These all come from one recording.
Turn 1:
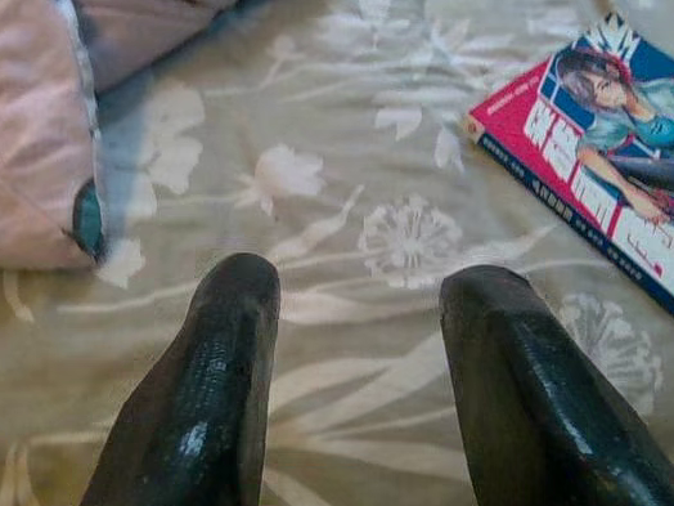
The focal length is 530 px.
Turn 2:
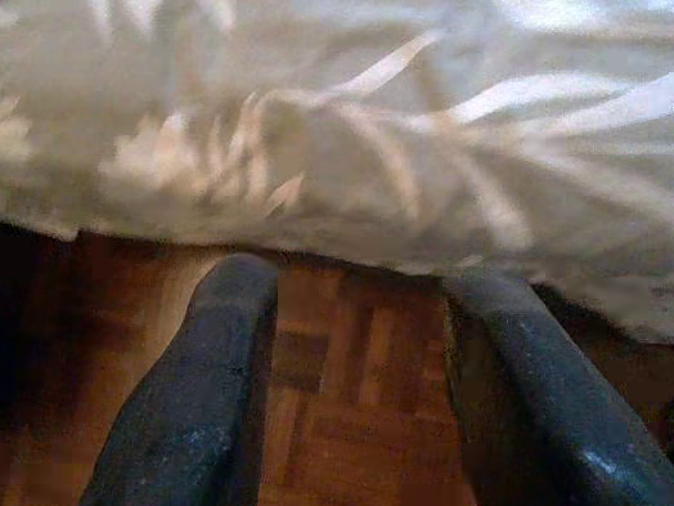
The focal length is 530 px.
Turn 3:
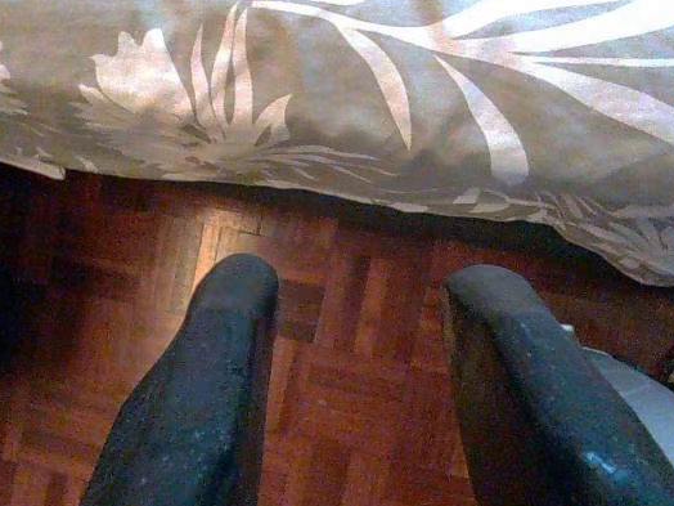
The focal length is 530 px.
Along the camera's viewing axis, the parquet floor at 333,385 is 68 centimetres out.
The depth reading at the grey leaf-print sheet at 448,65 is 25 centimetres.
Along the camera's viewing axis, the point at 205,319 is 7 centimetres out.
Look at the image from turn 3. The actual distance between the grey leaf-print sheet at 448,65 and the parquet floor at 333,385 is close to 50 centimetres.
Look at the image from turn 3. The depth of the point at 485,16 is 25 centimetres.
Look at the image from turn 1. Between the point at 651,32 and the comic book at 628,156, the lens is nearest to the comic book at 628,156.
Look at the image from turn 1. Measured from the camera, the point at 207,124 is 33 centimetres away.
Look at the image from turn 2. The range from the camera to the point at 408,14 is 27 centimetres.
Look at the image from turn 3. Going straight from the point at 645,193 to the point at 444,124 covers 11 centimetres.
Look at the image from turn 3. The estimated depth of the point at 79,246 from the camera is 70 centimetres.
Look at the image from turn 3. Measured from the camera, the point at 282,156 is 30 centimetres away.
